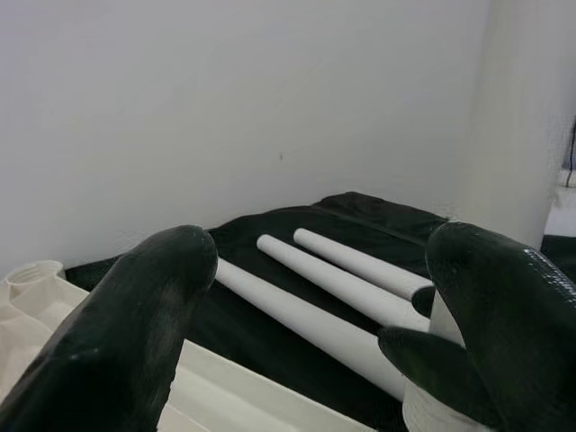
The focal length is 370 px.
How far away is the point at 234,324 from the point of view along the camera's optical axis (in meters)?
0.398

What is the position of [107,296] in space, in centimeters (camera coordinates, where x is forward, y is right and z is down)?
(6.2, -3.2, 1.4)

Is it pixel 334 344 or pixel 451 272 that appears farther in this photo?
pixel 334 344

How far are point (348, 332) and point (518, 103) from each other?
248 mm

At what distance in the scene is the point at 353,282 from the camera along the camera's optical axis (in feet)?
1.370

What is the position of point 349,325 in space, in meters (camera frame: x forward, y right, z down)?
(0.343, 0.052, 0.105)

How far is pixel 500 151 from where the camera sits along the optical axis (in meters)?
0.135

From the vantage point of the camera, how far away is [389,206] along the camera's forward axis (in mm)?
769

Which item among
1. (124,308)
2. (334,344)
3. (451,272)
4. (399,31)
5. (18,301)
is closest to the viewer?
(124,308)

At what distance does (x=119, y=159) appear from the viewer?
503 mm

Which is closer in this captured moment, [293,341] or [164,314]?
[164,314]

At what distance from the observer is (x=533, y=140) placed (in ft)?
0.425

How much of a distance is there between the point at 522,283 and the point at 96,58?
1.738 ft

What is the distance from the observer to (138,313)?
62 mm

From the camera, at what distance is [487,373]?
0.248 feet

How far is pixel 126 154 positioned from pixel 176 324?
0.492m

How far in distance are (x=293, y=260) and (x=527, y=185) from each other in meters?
0.373

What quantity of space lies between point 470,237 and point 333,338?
26.5 cm

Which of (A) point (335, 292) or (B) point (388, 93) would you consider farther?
(B) point (388, 93)

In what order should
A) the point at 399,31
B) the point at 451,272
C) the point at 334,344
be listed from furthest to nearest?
the point at 399,31 → the point at 334,344 → the point at 451,272

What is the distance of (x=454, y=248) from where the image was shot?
9.0 centimetres

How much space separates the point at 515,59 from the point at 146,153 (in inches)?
19.48

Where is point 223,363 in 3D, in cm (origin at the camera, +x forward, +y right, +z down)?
(32.5, -6.3, 13.4)
